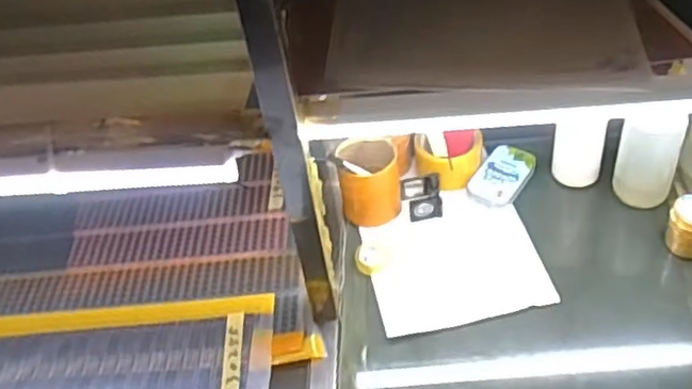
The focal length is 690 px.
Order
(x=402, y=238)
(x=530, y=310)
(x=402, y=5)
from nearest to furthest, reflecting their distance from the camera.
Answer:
(x=402, y=5), (x=530, y=310), (x=402, y=238)

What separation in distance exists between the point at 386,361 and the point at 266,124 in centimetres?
33.5

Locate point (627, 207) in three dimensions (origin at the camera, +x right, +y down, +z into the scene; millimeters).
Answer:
(386, 17, 927)

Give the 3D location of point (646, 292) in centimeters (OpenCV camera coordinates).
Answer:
(37.0, 12.0, 83.8)

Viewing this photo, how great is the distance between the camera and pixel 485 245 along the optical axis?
88.1 cm

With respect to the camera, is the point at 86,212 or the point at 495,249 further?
the point at 86,212

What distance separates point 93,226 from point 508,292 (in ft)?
1.891

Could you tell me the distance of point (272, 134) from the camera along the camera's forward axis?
0.630m

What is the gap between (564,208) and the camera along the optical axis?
38.33 inches

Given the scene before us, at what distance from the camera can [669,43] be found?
65.7 centimetres

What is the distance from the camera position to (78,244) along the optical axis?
0.982 metres

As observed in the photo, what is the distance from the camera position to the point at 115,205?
39.17 inches

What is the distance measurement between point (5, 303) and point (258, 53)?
1.826 ft

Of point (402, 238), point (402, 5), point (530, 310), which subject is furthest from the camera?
point (402, 238)

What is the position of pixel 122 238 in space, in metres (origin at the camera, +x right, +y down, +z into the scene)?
(-0.316, 0.060, 1.001)

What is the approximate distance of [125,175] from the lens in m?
0.665

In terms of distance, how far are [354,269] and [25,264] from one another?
0.464m

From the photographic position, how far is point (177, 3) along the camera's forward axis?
2.393 feet

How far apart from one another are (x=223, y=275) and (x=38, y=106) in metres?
0.339

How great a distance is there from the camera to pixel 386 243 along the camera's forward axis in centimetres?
90.5

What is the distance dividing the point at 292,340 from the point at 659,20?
20.90 inches

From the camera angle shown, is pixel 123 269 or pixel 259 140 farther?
pixel 123 269

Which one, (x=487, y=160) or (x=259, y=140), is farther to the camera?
(x=487, y=160)
